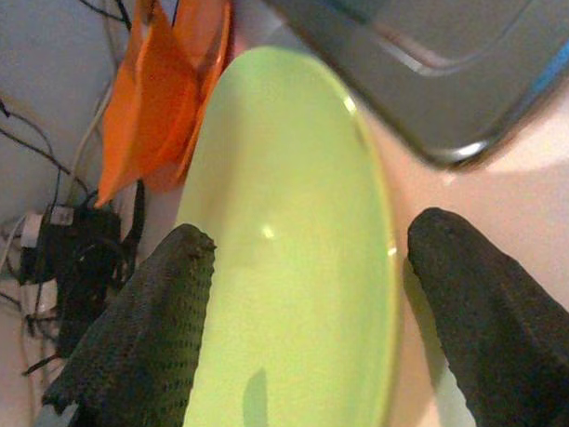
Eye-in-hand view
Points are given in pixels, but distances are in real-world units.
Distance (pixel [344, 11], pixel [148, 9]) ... 170 millimeters.
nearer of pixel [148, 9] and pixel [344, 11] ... Pixel [344, 11].
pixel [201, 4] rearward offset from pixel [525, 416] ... 274 millimeters.
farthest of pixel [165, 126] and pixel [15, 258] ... Pixel [15, 258].
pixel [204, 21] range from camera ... 331 millimeters.
